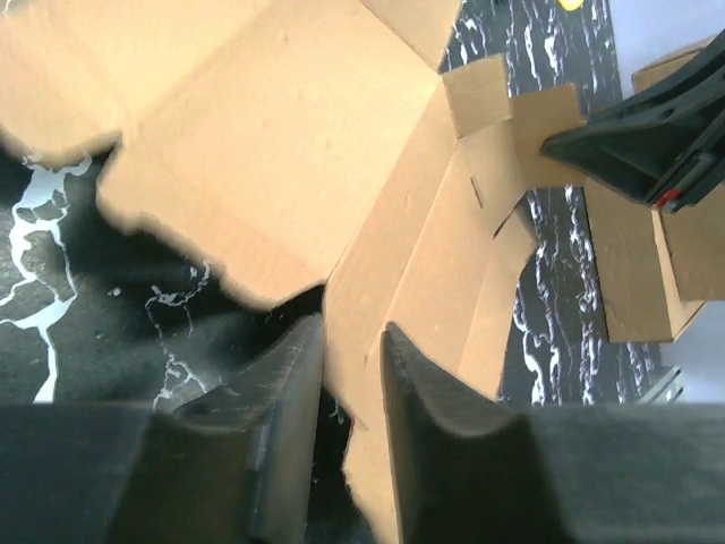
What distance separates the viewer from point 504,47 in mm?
407

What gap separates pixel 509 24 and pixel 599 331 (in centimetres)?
33.4

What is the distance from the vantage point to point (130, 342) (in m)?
0.173

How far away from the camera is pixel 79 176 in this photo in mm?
166

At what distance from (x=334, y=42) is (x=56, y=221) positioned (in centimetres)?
19.3

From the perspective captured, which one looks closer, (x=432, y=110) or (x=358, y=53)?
(x=358, y=53)

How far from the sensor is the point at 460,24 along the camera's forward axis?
0.358 metres

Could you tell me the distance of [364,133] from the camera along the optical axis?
27.8 cm

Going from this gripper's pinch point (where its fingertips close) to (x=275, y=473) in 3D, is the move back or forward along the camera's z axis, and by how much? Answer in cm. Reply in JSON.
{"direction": "back", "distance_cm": 7.8}

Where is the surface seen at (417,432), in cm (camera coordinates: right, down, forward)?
(1.0, 2.4, 6.7)

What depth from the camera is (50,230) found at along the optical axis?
0.158 m

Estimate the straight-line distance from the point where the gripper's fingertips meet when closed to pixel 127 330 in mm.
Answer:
90

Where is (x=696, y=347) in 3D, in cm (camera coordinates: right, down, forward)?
(50.9, 10.8, 65.3)

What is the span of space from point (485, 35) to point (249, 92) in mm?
253

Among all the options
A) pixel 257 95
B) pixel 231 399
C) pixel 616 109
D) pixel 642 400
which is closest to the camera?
pixel 231 399

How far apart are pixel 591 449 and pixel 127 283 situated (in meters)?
0.178

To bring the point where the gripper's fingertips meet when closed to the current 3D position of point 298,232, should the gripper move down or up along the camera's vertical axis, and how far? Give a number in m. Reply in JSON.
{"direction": "up", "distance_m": 0.041}

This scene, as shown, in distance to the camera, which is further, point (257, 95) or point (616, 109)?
point (616, 109)

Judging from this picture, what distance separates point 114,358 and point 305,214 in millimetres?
118

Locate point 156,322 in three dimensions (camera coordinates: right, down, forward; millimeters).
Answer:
(-80, 19, 180)

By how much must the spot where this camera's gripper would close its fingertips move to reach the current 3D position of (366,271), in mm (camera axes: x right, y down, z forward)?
(9, -21, 113)

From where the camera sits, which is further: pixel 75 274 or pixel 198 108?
pixel 198 108

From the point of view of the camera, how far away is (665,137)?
0.280m

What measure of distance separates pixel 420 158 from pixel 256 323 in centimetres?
16.6

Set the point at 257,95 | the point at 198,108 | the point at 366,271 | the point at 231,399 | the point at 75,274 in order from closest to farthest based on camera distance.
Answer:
the point at 231,399, the point at 75,274, the point at 198,108, the point at 257,95, the point at 366,271

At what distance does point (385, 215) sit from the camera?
278mm

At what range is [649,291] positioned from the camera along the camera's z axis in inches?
18.63
